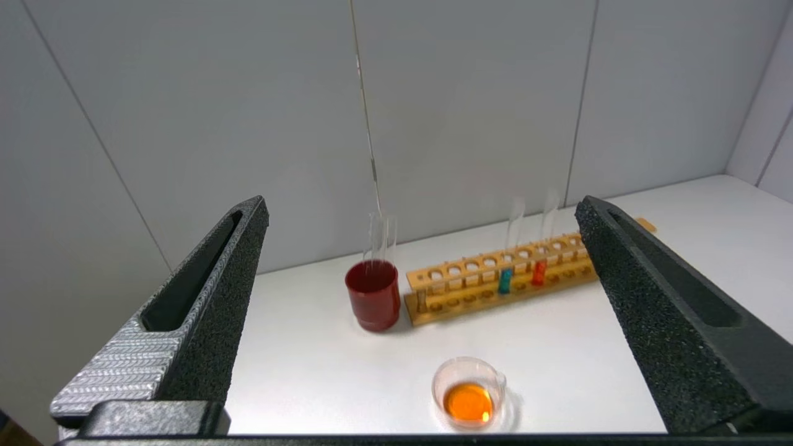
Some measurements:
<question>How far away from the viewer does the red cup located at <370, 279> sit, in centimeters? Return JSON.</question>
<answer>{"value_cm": 64.1}</answer>
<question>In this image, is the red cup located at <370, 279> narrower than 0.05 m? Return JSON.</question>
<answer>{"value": false}</answer>
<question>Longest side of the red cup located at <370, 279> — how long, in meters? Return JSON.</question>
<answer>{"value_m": 0.109}</answer>
